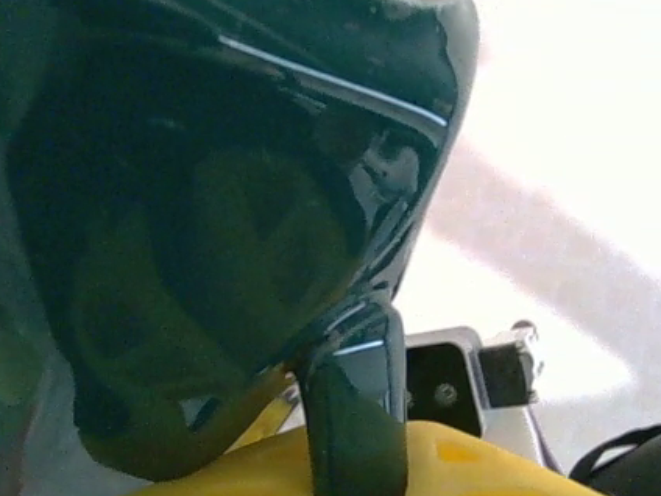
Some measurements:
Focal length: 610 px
(1) Need to know the nearer one: point (527, 219) or point (384, 339).
Solution: Point (384, 339)
(2) If you stretched a string from point (565, 261) straight to point (527, 219), how long would it be (inches)?
Solution: Approximately 2.3 inches
(3) What's the camera depth reading for point (533, 24) (inches)?
Solution: Approximately 25.1 inches
(4) I need to know: is point (8, 333) nearer the camera than point (565, 261) is?
Solution: Yes
